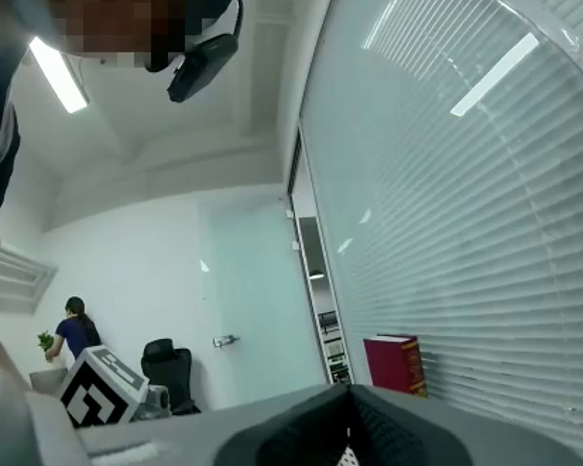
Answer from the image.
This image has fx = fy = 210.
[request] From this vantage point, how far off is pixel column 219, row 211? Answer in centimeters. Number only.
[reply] 231.7
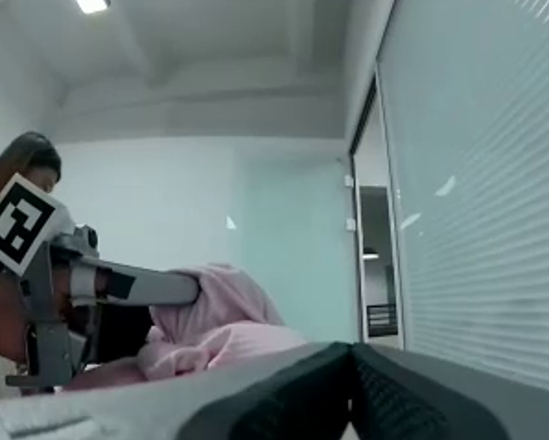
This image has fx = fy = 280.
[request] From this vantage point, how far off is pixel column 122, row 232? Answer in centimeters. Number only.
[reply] 227.3
